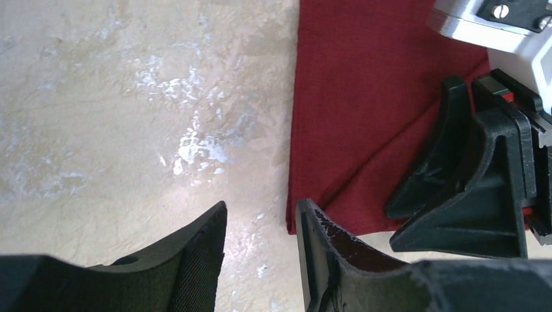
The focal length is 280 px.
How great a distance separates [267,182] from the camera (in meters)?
0.237

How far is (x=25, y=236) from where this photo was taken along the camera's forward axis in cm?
21.5

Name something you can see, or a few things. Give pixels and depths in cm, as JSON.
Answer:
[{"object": "napkin", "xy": [364, 97], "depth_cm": 23.5}]

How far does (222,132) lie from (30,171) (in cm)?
14.6

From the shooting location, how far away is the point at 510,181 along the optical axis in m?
0.146

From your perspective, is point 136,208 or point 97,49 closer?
point 97,49

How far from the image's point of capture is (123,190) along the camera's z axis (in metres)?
0.220

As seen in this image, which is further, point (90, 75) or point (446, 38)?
point (446, 38)

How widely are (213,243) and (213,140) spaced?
125 mm

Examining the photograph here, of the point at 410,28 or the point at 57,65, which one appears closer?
the point at 57,65

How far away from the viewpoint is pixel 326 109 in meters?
0.231

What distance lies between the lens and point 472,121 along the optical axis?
148 mm

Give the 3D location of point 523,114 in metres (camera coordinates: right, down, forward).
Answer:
(0.122, -0.022, 0.138)

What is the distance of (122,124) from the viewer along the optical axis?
212 millimetres

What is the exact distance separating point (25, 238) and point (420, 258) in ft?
1.126

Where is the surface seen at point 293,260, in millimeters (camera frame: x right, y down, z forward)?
(12, 92, 253)

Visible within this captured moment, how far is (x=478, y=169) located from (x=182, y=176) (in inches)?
7.90

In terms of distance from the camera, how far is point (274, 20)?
21.7 cm
